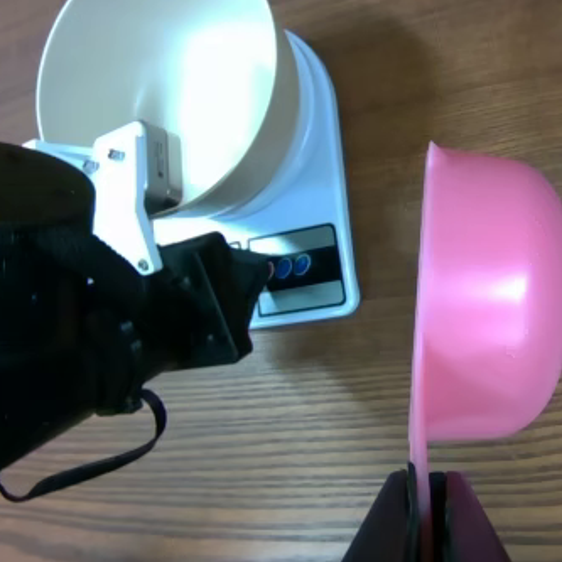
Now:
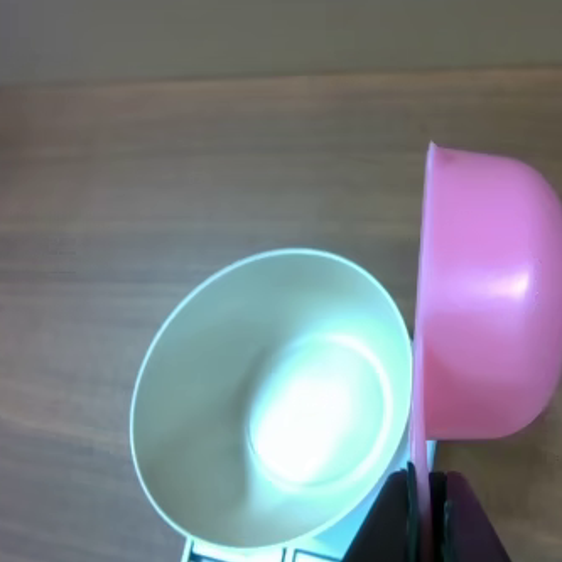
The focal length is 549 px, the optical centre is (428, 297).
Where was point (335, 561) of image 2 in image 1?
[281, 235]
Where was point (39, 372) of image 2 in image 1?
out of view
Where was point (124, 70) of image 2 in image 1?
out of view
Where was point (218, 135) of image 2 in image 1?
out of view
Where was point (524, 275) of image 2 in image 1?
moved
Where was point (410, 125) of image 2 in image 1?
out of view
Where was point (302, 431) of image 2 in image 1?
[215, 141]
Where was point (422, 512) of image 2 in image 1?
on the gripper
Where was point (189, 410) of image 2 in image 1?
hidden
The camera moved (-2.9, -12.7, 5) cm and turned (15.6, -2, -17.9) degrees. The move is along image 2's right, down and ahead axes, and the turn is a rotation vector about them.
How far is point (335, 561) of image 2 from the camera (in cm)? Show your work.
Same point in image 1: (281, 235)
Lens distortion: small
With the camera's turn undone = (281, 235) rotated by (-15.6, 2, 17.9) degrees = (304, 344)
Parallax in y = 344 - 561 = -217 px
Pixels from centre = 344 - 297 = 47 px
Depth = (focal length * move down - pixels from centre * move ahead) / parallax = (549 * (-12.7) - 47 * 5) / (-217) = (-6972.3 - 235) / (-217) = -7207.3 / (-217) = 33.2 cm
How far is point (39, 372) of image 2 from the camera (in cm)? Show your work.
Same point in image 1: out of view, so can't triangulate
Estimated depth ~ 47.1 cm
